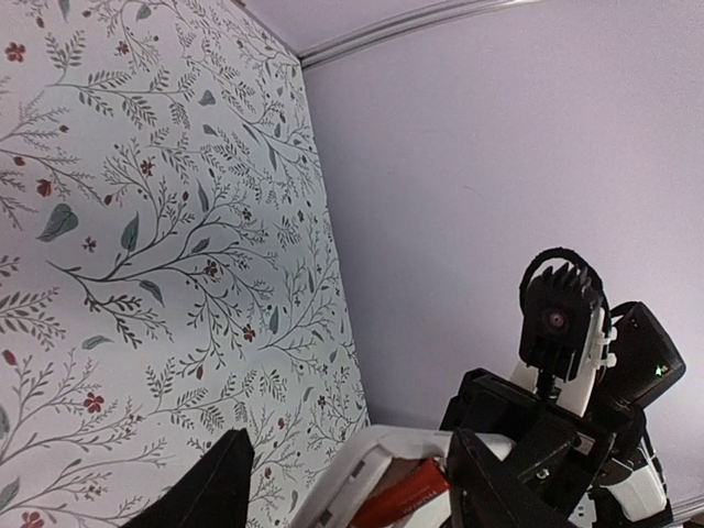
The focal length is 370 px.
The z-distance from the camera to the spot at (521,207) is 56.6 centimetres.
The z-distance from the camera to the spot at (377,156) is 65.0 centimetres.
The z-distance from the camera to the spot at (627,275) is 50.2 centimetres.
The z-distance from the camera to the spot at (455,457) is 8.7 centimetres.
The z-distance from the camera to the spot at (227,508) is 7.4 centimetres.
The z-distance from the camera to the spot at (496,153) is 57.8 centimetres.
